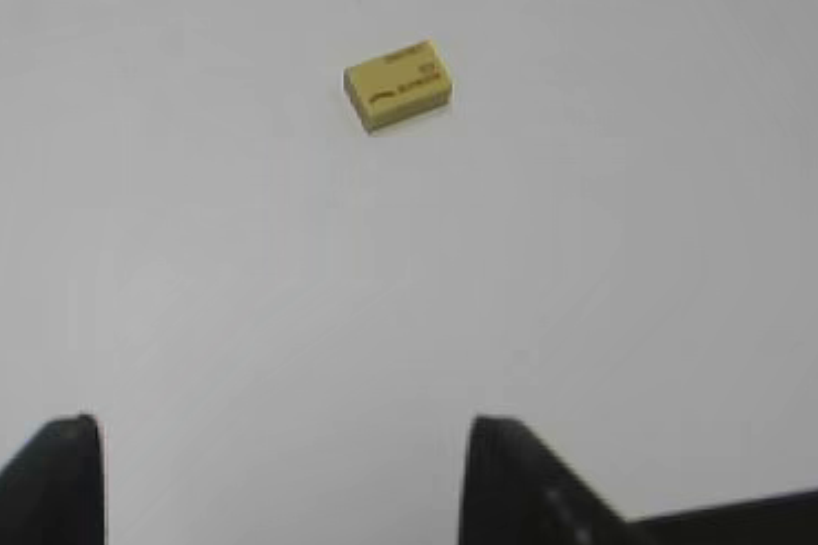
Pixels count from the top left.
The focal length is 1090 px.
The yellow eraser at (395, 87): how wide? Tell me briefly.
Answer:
23 millimetres
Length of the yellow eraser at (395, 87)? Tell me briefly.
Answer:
Around 34 millimetres, longest side.
